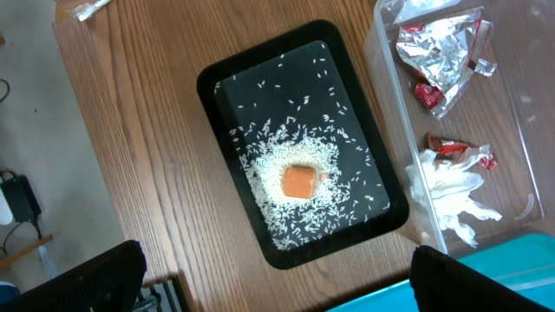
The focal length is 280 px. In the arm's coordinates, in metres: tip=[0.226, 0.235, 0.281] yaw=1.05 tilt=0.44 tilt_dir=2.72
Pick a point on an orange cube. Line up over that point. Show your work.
Orange cube: pixel (299, 177)
Where the gripper would land: (286, 180)
Gap right in the image: about 0.016 m
Gap up in the image: about 0.004 m
Image right, in the arm's axes = (cos(yaw), sin(yaw)) = (cos(1.05), sin(1.05)) = (0.498, 0.867)
Image up, in the arm's axes = (-sin(yaw), cos(yaw)) = (-0.867, 0.498)
Move = gap right * image right + gap up * image up = 0.016 * (0.498, 0.867) + 0.004 * (-0.867, 0.498) = (0.004, 0.016) m
New position = tip + move = (0.226, 0.235) + (0.004, 0.016) = (0.230, 0.251) m
Distance to move = sqrt(0.004^2 + 0.016^2) = 0.016 m
Lined up already (within 0.02 m)? 0.016 < 0.02, so yes
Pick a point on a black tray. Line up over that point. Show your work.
Black tray: pixel (318, 31)
Where the gripper would land: (286, 180)
Gap right in the image: about 0.040 m
Gap up in the image: about 0.194 m
Image right, in the arm's axes = (cos(yaw), sin(yaw)) = (cos(1.05), sin(1.05)) = (0.498, 0.867)
Image up, in the arm's axes = (-sin(yaw), cos(yaw)) = (-0.867, 0.498)
Move = gap right * image right + gap up * image up = 0.040 * (0.498, 0.867) + 0.194 * (-0.867, 0.498) = (-0.148, 0.131) m
New position = tip + move = (0.226, 0.235) + (-0.148, 0.131) = (0.078, 0.366) m
Distance to move = sqrt((-0.148)^2 + 0.131^2) = 0.198 m
Lined up already (within 0.02 m)? 0.198 >= 0.02, so no
